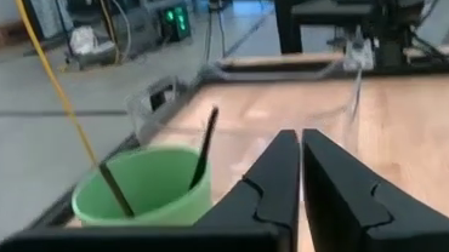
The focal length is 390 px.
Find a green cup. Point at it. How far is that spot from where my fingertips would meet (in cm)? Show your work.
Where the fingertips would meet: pixel (295, 142), depth ≈ 11.0 cm
Green cup: pixel (145, 192), depth ≈ 28.5 cm
Forward = object depth − fingertip depth = 28.5 − 11.0 = 17.5 cm
Right of the fingertips ≈ -9.3 cm
Down from the fingertips ≈ 6.7 cm
Total distance = √(forward² + right² + down²) = √(17.5² + (-9.3)² + 6.7²) = 20.9 cm
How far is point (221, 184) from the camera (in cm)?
45.2
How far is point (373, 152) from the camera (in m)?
0.475
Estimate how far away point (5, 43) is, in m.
5.576
